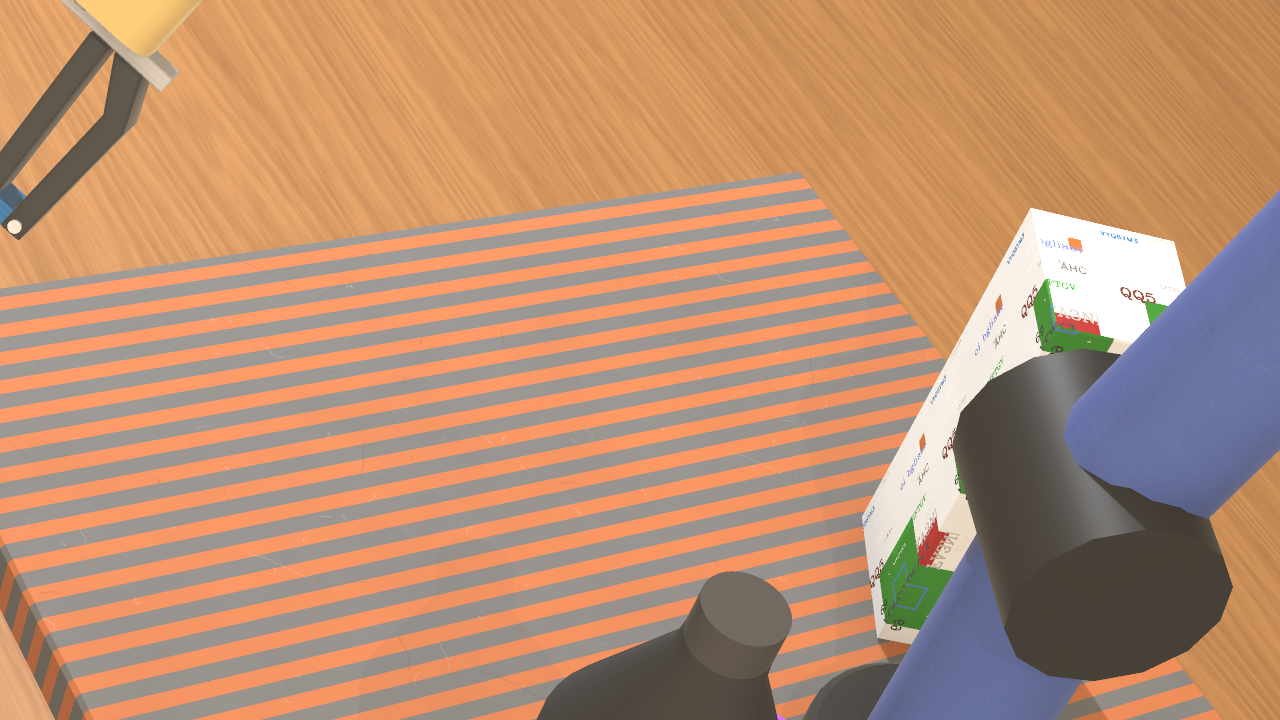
Who's farther from the camera here, the point at column 999, row 248 or the point at column 683, row 709?
(A) the point at column 999, row 248
(B) the point at column 683, row 709
A
Camera distance of the point at column 698, row 337?
(A) 1.5 m
(B) 0.8 m
A
Please compute the straight-line distance between the point at column 999, row 248 and the point at column 966, row 369.
(A) 0.7 m
(B) 1.6 m
B
Distance of the point at column 826, row 714 from the lens?
(A) 1.3 m
(B) 0.7 m
A
So how far away from us is the point at column 953, row 622 in this picture?
(A) 0.6 m
(B) 1.2 m
B
